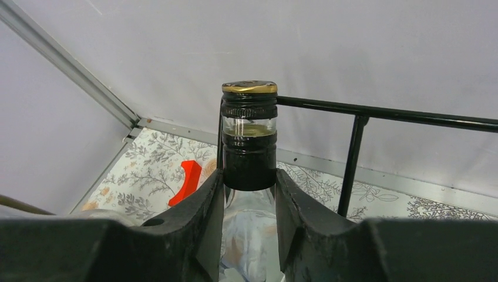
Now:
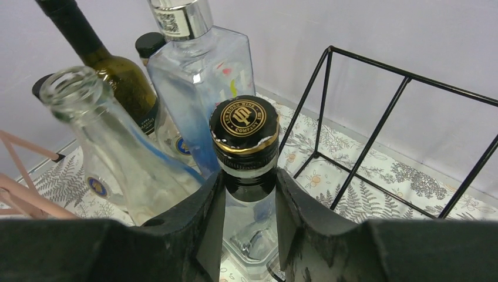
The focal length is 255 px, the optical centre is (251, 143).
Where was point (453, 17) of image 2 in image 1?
out of view
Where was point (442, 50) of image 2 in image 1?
[414, 37]
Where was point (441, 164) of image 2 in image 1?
[483, 187]
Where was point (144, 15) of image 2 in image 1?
[75, 97]
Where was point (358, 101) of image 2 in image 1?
[330, 130]
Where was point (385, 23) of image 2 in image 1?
[311, 26]
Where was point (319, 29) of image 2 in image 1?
[237, 59]
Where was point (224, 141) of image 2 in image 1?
moved
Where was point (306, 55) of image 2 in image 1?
hidden
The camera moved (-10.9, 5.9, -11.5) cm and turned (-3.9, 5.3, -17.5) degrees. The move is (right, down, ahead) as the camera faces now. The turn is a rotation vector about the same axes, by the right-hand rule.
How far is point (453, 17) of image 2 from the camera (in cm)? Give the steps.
Match in image 1: out of view, so can't triangulate
Depth by eye ≈ 26.0 cm
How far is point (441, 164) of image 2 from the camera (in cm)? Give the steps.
Match in image 1: (483, 187)
Lens distortion: small
With the camera's turn undone = (483, 187) rotated by (3.9, -5.3, 17.5) degrees = (421, 225)
Parallax in y = 225 - 164 = 61 px
Pixels from centre = 225 - 143 = 82 px
Depth = (focal length × move down - pixels from centre × move ahead) / parallax = (255 × 5.9 - 82 × (-11.5)) / 61 = (1504.5 - (-943)) / 61 = 2447.5 / 61 = 40.1 cm
